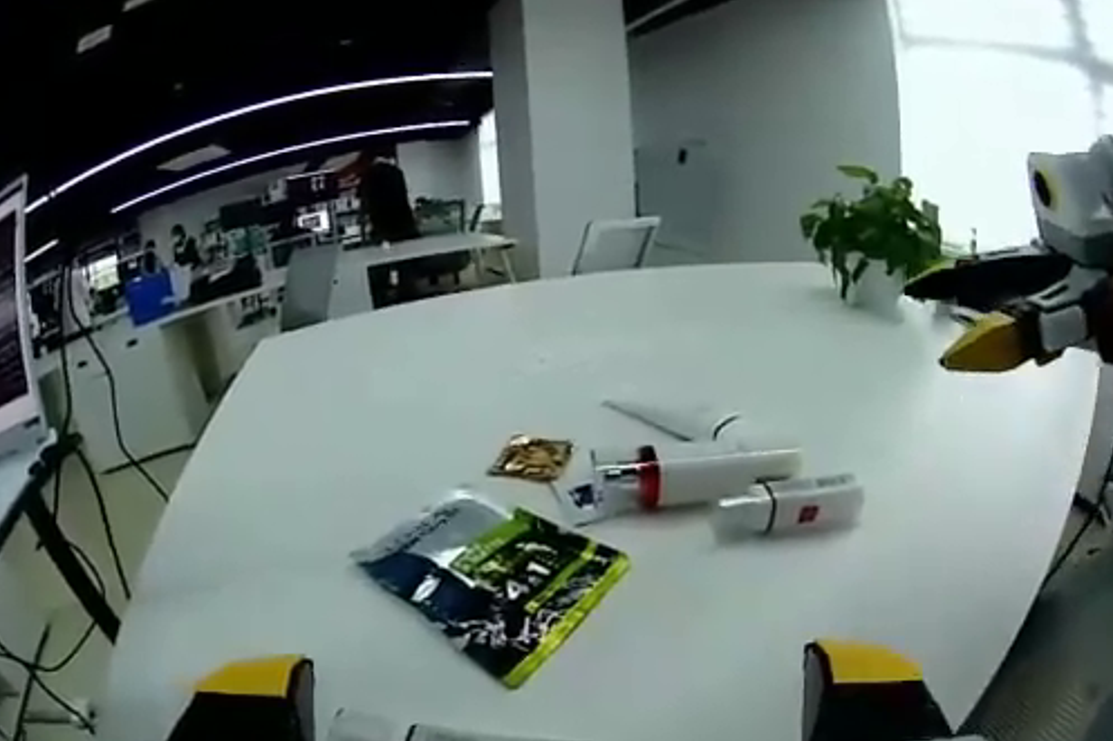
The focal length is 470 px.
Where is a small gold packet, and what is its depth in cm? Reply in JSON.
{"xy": [529, 460], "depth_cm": 42.0}
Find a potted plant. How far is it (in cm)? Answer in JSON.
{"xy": [876, 238], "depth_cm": 77.6}
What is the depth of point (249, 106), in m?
3.054
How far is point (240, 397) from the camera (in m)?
0.626
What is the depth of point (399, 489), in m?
0.394
